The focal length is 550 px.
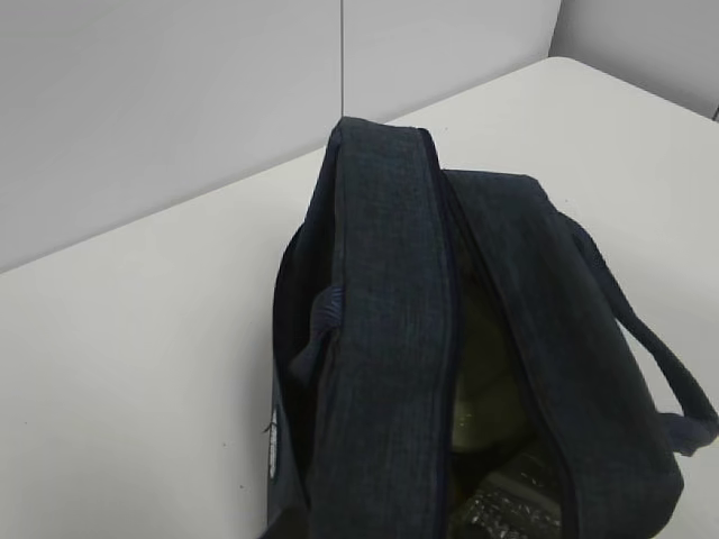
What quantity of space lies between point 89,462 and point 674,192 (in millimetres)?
532

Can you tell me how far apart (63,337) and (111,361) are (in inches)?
1.74

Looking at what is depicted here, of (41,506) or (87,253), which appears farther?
(87,253)

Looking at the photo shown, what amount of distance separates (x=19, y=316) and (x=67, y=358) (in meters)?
0.060

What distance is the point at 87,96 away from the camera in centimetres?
41.6

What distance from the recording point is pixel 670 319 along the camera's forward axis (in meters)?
0.437

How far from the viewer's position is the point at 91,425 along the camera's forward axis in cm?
35.8

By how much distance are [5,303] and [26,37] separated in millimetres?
195

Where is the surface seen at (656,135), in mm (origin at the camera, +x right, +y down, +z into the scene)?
(307, -125, 581)

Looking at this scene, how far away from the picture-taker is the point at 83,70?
0.403 m

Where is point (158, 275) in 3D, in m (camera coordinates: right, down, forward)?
(-0.161, 0.017, 0.438)

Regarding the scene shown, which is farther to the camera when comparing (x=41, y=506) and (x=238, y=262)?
(x=238, y=262)

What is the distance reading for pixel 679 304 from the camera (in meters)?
0.446

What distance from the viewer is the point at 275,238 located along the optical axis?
0.465 metres

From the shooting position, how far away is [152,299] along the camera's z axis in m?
0.423

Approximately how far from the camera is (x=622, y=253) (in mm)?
479

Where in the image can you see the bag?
(448, 370)
